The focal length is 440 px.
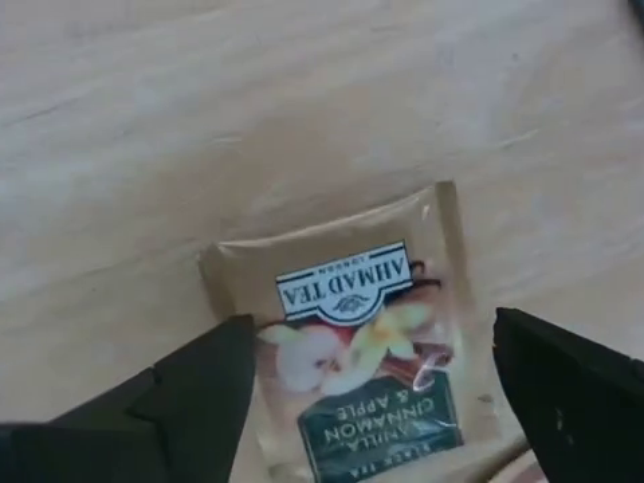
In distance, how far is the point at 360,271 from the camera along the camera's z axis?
0.107 m

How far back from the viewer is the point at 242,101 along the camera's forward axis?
0.097 m

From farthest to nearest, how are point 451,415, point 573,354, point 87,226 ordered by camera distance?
point 451,415 > point 87,226 > point 573,354

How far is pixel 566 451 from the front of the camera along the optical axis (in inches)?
2.98

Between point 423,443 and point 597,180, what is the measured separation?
8.7cm

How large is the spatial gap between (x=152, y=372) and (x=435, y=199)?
75 millimetres

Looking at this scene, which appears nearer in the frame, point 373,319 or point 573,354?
point 573,354

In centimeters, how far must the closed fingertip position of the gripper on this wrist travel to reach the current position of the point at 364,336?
0.5

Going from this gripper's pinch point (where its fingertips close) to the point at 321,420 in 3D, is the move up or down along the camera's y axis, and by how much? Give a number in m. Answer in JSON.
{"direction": "down", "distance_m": 0.027}

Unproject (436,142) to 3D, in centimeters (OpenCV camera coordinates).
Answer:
(2.8, -2.4, 10.6)

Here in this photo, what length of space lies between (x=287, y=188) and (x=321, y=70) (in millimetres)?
28

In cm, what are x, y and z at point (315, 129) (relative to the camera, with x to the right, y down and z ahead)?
(-0.1, -2.6, 10.1)

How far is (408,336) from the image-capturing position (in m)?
0.113

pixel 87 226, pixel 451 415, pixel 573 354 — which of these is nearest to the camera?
pixel 573 354

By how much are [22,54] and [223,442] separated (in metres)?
0.087

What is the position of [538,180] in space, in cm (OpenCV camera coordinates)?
(5.7, -1.6, 11.2)

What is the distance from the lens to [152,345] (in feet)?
0.345

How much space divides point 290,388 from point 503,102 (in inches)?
3.53

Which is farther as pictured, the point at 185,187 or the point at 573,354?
the point at 185,187

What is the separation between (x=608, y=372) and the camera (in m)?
0.067

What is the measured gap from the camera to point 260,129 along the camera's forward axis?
99mm

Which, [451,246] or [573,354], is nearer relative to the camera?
[573,354]

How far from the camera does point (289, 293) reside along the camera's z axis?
105mm

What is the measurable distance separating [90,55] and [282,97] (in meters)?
0.040

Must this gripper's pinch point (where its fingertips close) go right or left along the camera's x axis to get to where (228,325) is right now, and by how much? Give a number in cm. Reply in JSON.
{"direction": "left", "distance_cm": 3.3}

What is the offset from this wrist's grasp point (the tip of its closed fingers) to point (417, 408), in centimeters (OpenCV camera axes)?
(1.4, 2.6, 0.9)

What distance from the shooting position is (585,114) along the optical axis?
0.362 feet
